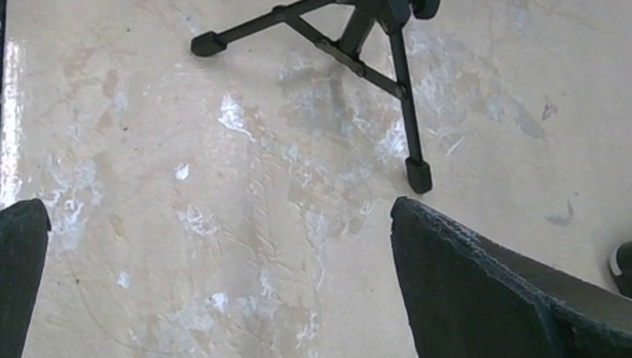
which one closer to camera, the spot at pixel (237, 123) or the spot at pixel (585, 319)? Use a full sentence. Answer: Depth-wise, of the spot at pixel (237, 123) and the spot at pixel (585, 319), the nearer is the spot at pixel (585, 319).
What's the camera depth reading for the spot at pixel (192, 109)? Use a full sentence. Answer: The picture puts the spot at pixel (192, 109) at a depth of 36.3 cm.
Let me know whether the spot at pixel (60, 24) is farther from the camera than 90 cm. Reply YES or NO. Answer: NO
